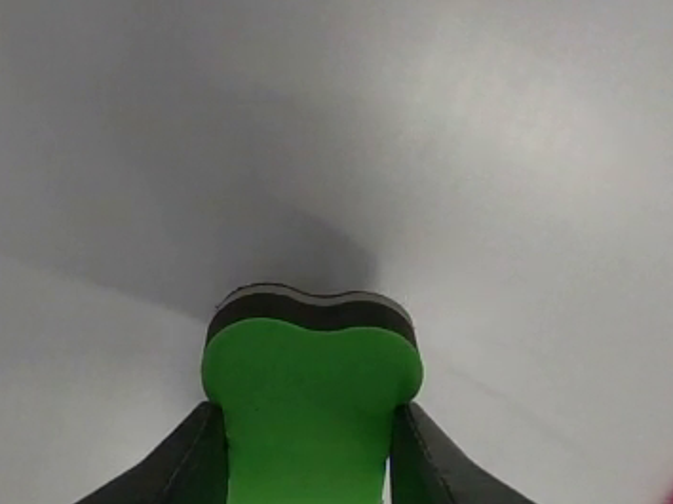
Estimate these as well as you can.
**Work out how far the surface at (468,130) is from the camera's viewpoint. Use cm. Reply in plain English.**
14.7 centimeters, roughly.

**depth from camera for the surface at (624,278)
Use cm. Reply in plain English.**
I'd estimate 16.4 centimeters.

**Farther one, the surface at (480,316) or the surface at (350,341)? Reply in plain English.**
The surface at (480,316) sits farther back.

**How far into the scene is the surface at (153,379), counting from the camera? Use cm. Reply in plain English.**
Around 16.7 centimeters.

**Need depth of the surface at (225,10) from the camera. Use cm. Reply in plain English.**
Looks like 13.5 centimeters.

